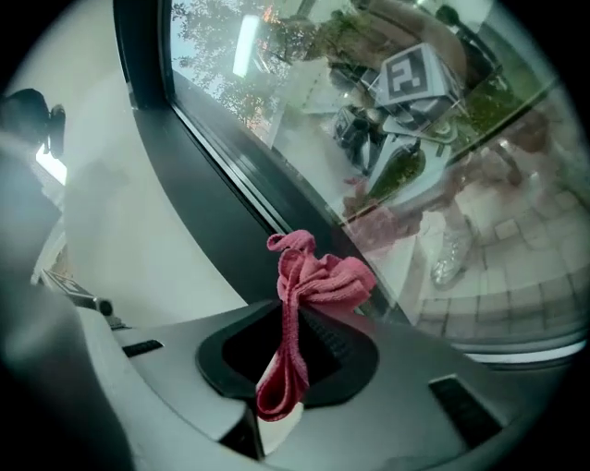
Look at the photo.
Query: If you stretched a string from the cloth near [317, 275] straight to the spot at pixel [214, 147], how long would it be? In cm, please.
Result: 27 centimetres.
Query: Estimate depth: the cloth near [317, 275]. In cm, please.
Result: 11 centimetres.
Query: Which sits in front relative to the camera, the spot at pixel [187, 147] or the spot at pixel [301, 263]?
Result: The spot at pixel [301, 263].
